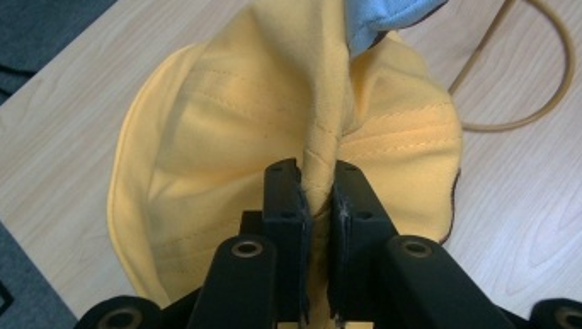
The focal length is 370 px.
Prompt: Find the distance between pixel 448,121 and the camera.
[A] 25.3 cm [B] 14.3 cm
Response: B

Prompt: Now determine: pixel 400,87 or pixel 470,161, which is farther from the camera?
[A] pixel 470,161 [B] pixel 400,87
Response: A

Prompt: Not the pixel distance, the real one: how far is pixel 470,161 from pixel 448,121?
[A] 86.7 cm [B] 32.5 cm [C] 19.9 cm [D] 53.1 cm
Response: C

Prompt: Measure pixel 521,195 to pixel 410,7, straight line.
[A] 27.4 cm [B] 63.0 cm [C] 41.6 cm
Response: A

